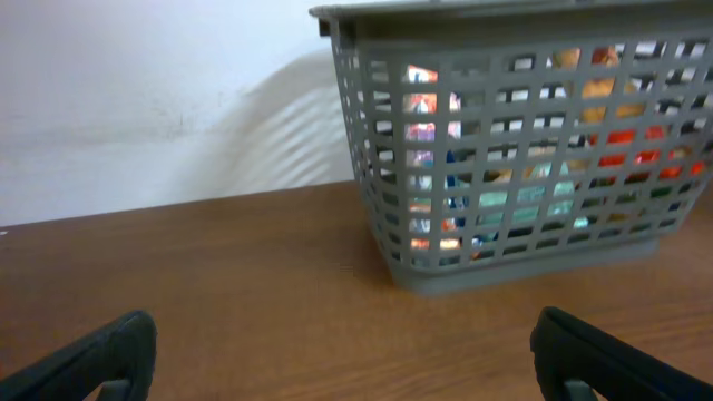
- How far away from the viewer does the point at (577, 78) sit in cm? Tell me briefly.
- About 26.7 cm from the camera.
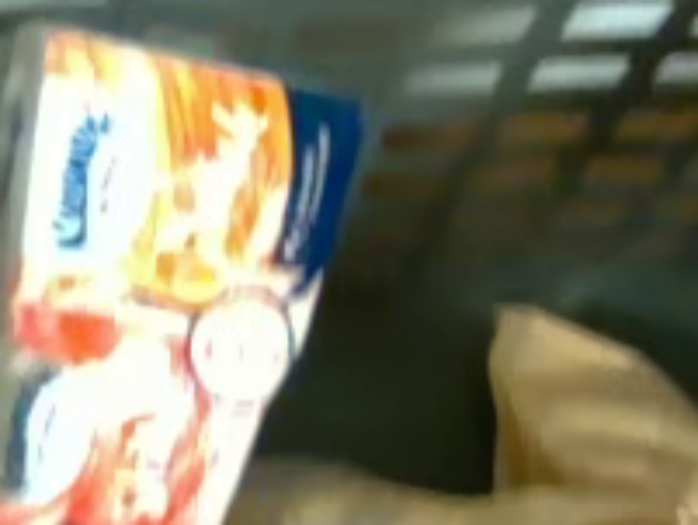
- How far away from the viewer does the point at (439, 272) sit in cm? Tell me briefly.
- About 40.1 cm from the camera.
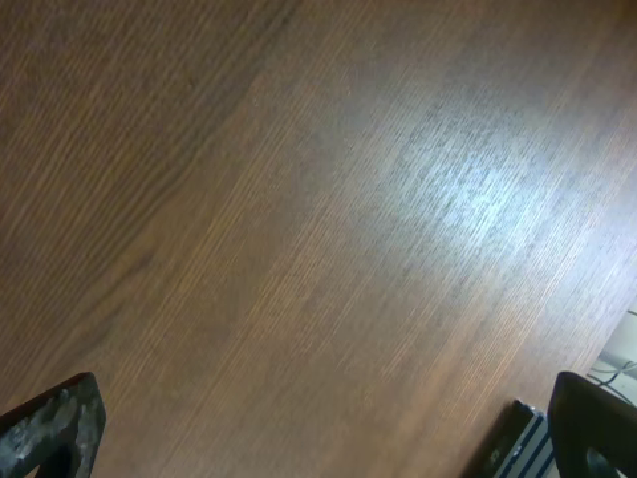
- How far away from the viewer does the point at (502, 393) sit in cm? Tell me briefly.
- About 35.9 cm from the camera.
